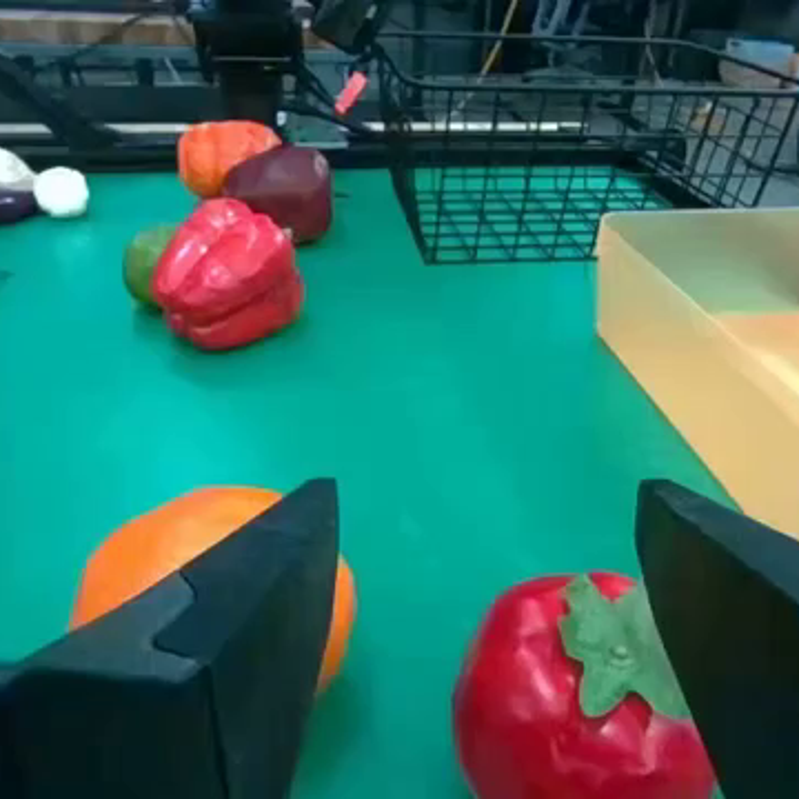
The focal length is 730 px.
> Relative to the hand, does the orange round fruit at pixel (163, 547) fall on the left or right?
left
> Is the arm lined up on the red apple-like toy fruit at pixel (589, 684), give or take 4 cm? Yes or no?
no
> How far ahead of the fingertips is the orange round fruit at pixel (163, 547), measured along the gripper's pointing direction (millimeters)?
63 mm
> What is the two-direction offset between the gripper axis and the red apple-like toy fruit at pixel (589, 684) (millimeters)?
right 23 mm and down 59 mm
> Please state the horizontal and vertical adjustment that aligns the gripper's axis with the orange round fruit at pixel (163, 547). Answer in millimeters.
left 81 mm and down 45 mm
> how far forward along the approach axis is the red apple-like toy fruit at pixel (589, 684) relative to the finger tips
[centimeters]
3.0 cm
